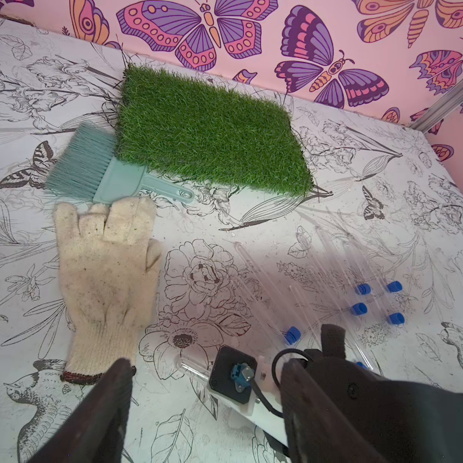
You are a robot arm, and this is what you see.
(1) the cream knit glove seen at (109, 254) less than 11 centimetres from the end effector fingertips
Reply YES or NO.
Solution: NO
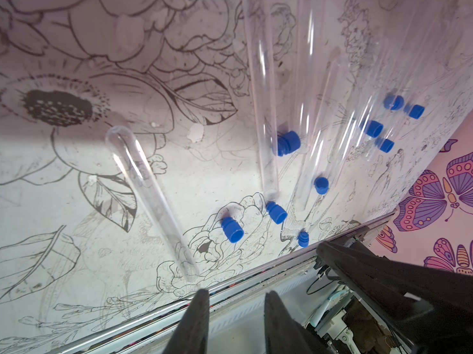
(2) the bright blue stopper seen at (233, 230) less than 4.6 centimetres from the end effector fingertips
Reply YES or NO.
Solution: NO
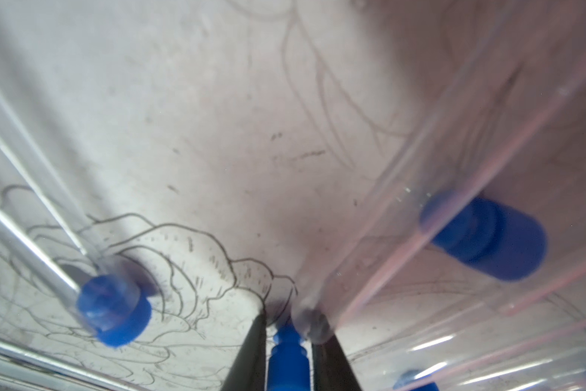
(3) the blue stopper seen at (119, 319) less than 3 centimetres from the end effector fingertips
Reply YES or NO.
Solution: NO
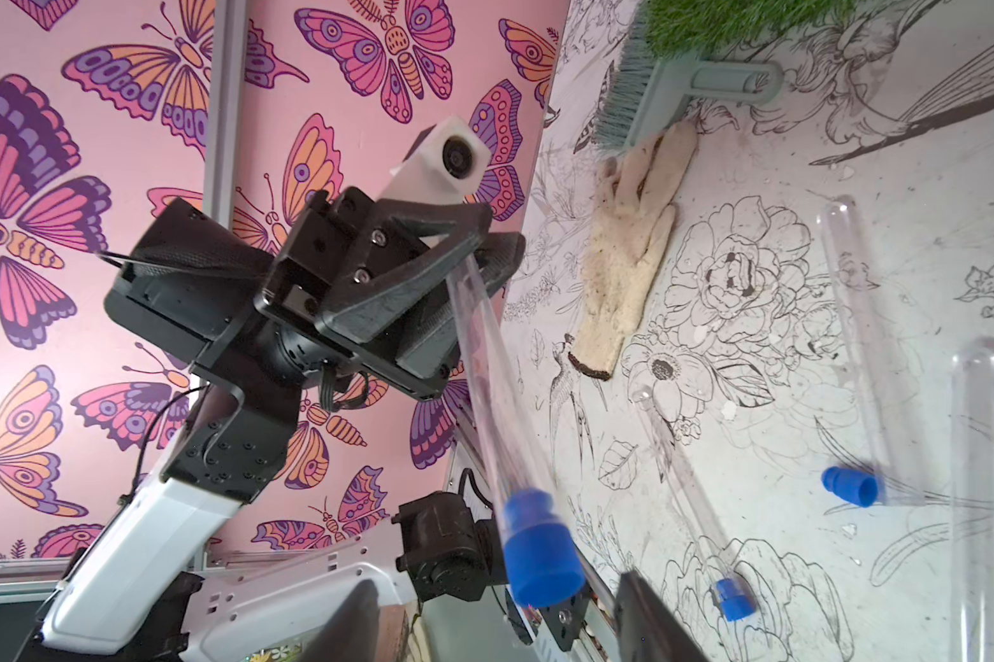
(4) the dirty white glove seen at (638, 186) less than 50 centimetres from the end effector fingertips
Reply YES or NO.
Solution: YES
